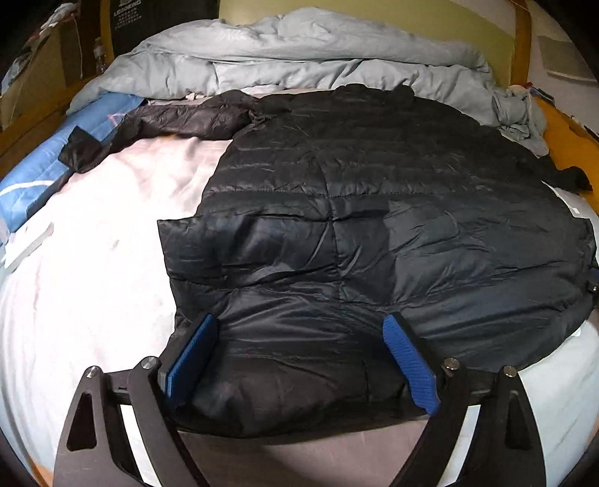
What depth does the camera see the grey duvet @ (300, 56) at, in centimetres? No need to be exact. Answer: 42 cm.
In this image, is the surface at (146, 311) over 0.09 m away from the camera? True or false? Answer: True.
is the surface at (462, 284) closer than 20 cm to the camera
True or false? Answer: True.
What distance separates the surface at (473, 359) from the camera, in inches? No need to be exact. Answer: 3 in.
